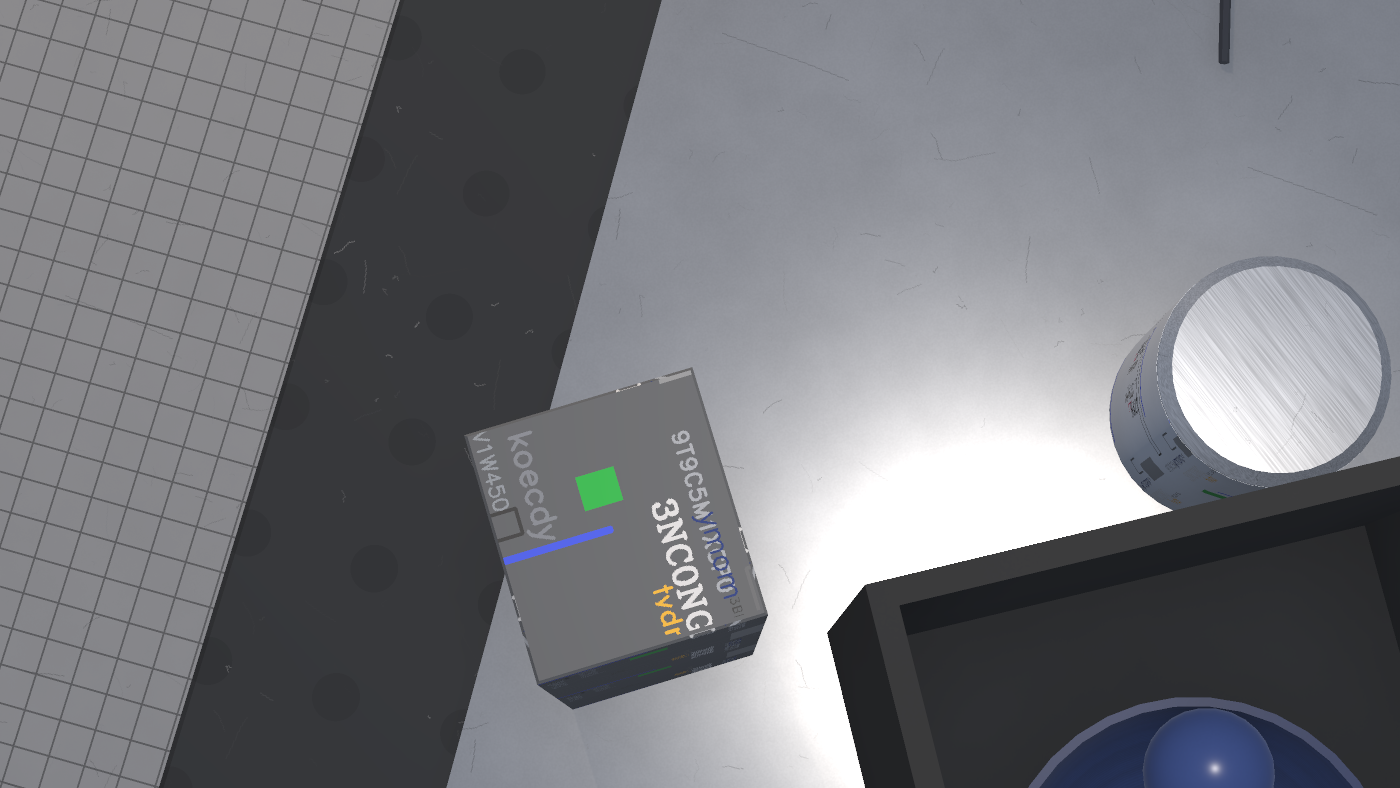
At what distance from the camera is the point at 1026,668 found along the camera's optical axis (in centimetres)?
95.3

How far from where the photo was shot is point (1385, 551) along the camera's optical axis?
0.941m

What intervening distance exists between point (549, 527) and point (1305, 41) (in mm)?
391

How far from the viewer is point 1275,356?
2.822 feet

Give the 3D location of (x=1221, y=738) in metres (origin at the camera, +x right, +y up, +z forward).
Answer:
(0.169, -0.112, 0.888)

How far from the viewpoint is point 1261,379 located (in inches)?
33.83

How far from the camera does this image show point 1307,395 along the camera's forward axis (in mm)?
858

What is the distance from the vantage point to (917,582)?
740 mm

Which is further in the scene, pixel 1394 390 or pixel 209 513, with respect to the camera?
pixel 209 513

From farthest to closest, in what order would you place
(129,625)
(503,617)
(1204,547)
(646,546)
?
(129,625), (503,617), (1204,547), (646,546)

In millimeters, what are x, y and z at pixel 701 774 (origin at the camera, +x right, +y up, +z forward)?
(1, -132, 950)

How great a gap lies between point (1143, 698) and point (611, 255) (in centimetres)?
24.4

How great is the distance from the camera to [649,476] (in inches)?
29.48

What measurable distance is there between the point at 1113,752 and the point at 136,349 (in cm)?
93.0

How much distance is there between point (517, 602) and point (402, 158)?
0.931ft

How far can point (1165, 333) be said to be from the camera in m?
0.865

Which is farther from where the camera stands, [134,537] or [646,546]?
[134,537]
